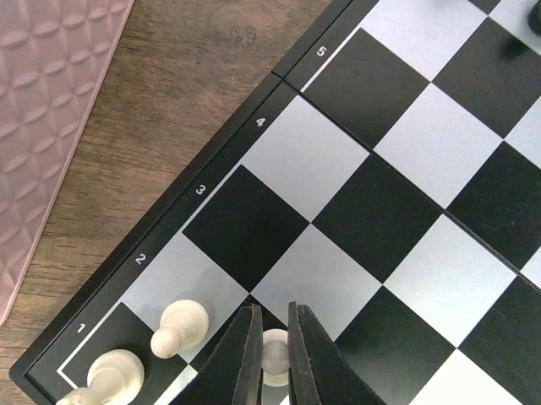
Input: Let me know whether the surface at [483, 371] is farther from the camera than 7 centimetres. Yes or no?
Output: yes
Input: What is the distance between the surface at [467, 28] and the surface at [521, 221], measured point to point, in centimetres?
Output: roughly 7.0 centimetres
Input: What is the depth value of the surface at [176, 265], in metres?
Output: Close to 0.114 metres.
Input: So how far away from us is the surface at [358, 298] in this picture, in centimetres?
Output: The camera is 11.0 centimetres from the surface at [358, 298].
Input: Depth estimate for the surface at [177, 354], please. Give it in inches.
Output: 4.4 inches.
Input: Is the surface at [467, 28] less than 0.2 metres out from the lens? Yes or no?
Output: yes
